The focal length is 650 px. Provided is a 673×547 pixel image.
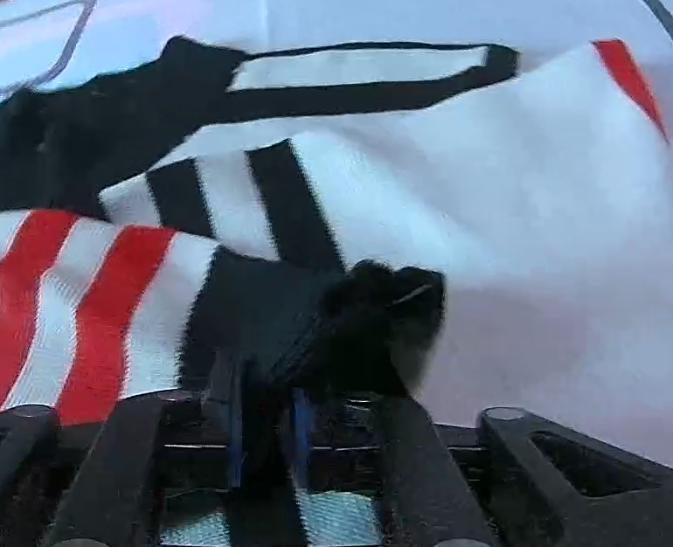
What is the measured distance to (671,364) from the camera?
0.159m

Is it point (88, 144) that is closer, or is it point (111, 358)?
point (111, 358)

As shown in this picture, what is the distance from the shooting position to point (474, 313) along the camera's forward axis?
18.0cm

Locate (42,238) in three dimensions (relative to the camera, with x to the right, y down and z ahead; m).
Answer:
(-0.102, -0.011, 0.210)

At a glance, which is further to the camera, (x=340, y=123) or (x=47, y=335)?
(x=340, y=123)

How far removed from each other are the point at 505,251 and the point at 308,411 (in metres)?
0.112

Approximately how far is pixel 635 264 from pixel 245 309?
11.7 cm

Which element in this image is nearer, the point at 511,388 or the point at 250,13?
the point at 511,388

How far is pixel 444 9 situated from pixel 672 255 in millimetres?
180

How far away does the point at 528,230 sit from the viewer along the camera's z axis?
19.7cm

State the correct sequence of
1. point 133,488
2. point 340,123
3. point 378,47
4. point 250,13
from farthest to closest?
point 250,13, point 378,47, point 340,123, point 133,488

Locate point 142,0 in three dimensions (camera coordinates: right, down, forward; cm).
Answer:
(-12.1, -17.1, 37.2)

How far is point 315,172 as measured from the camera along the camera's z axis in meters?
0.224

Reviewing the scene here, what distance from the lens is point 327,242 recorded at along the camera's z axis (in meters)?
0.207

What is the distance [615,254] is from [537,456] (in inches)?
4.91

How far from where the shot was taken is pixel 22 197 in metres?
0.254

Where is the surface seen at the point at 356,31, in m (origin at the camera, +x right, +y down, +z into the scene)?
(0.011, -0.116, 0.299)

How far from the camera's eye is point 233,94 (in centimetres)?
27.0

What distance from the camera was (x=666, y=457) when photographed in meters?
0.141

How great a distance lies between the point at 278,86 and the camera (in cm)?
26.9

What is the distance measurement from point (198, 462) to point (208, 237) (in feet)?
0.432

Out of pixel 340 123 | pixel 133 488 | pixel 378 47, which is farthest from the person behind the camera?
pixel 378 47

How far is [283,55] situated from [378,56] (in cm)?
4.4
